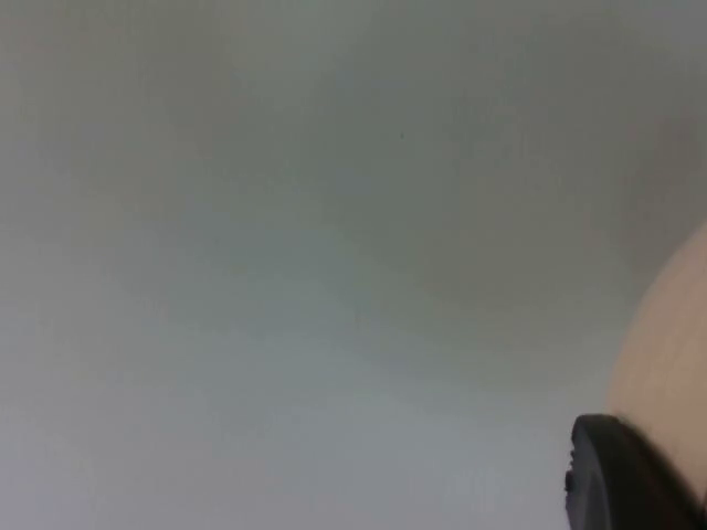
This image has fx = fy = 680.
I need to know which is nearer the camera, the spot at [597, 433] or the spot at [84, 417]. the spot at [597, 433]
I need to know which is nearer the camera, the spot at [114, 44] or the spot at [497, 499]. the spot at [114, 44]
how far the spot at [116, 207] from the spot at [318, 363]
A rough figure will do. roughly 85 millimeters
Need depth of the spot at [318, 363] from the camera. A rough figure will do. roughly 235 millimeters
